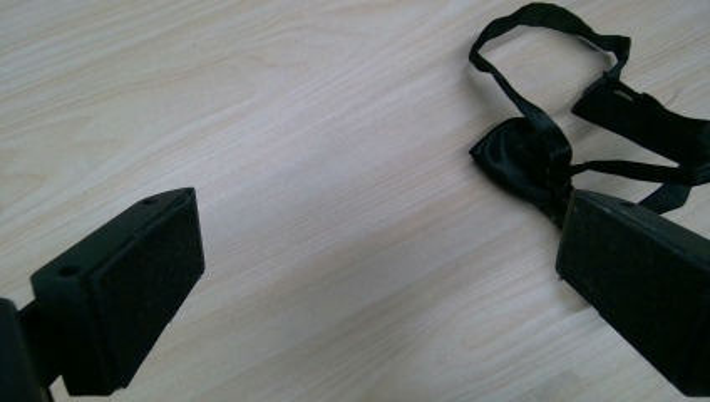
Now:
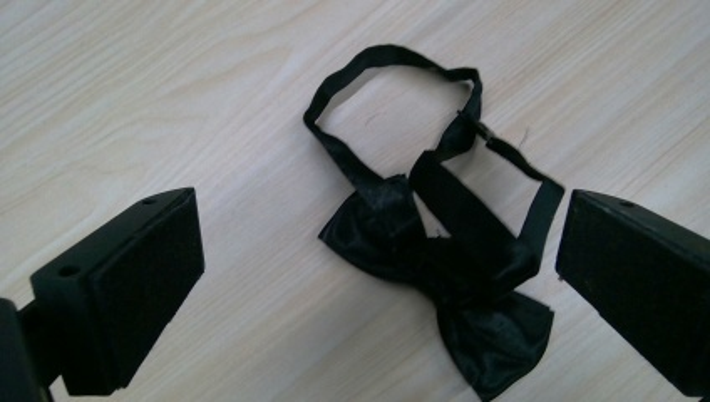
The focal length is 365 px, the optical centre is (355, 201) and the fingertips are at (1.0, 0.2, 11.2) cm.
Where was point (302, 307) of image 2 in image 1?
[440, 213]
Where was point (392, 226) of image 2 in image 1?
[553, 148]
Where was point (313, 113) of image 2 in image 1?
[478, 45]
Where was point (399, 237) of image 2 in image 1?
[556, 158]
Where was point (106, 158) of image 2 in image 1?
[271, 53]
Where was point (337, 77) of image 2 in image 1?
[503, 22]
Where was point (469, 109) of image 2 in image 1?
[615, 71]
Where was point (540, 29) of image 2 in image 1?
[679, 21]
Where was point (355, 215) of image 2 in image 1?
[505, 139]
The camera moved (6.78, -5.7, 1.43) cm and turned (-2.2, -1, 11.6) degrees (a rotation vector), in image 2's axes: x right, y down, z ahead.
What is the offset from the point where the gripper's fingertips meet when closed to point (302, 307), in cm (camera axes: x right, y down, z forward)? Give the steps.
In image 1: (440, 213)
Lens distortion: small
Without the rotation = (440, 213) rotated by (2.2, 1, -11.6) degrees = (446, 181)
Shift in x = 446 - 302 = 144 px
Pixels from centre = 446 - 355 = 91 px
Depth = (focal length · move right - pixels from centre · move ahead) / shift = (365 · 6.78 - 91 · 1.43) / 144 = (2474.7 - 130.13) / 144 = 2344.57 / 144 = 16.3 cm
Right of the camera = (x - centre x) · depth / focal length = (302 - 355) · 16.3 / 365 = -2.4 cm
Down from the camera = (y - centre y) · depth / focal length = (307 - 201) · 16.3 / 365 = 4.7 cm
Offset = (right, down, depth) - fingertips = (-2.4, 4.7, 16.3) - (1.0, 0.2, 11.2) = (-3.4, 4.5, 5.1) cm
Would the fingertips close on that exact spot? no
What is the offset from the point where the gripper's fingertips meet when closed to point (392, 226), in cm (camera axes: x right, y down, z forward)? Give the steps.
In image 1: (553, 148)
Lens distortion: small
Without the rotation = (553, 148) rotated by (2.2, 1, -11.6) degrees = (547, 93)
Shift in x = 547 - 392 = 155 px
Pixels from centre = 547 - 355 = 192 px
Depth = (focal length · move right - pixels from centre · move ahead) / shift = (365 · 6.78 - 192 · 1.43) / 155 = (2474.7 - 274.56) / 155 = 2200.14 / 155 = 14.2 cm
Right of the camera = (x - centre x) · depth / focal length = (392 - 355) · 14.2 / 365 = 1.4 cm
Down from the camera = (y - centre y) · depth / focal length = (226 - 201) · 14.2 / 365 = 1.0 cm
Offset = (right, down, depth) - fingertips = (1.4, 1.0, 14.2) - (1.0, 0.2, 11.2) = (0.4, 0.8, 3.0) cm
Would the fingertips close on that exact spot? no
